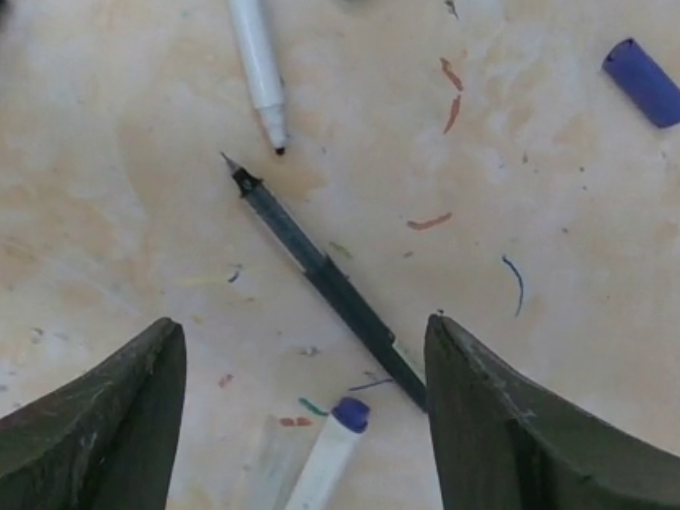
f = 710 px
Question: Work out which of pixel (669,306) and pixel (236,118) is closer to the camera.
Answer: Pixel (236,118).

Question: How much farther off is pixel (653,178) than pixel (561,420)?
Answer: 14.2 cm.

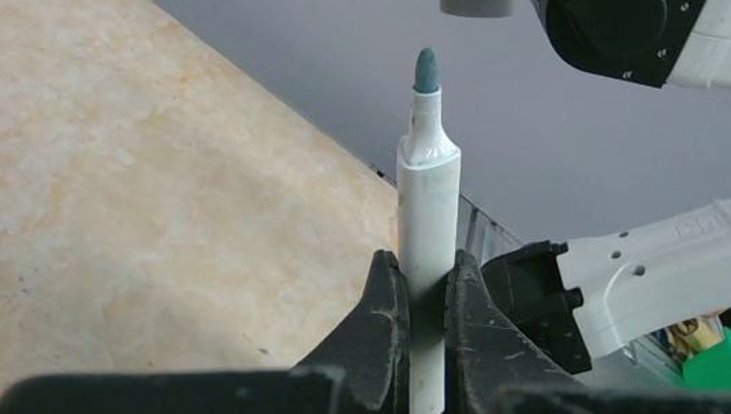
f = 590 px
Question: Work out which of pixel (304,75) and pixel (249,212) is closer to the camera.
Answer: Pixel (249,212).

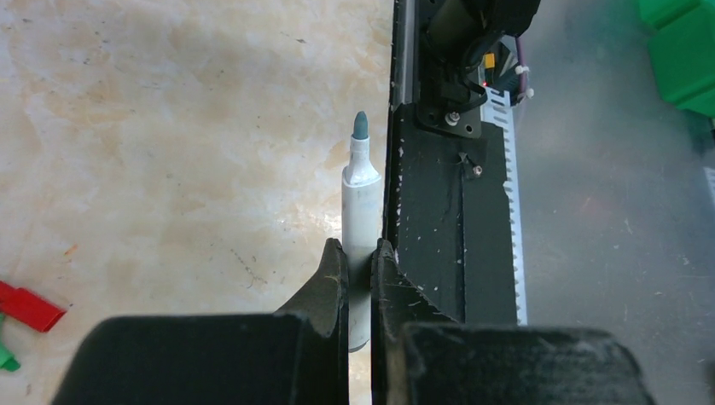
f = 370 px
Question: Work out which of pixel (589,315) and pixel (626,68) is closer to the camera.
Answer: Pixel (589,315).

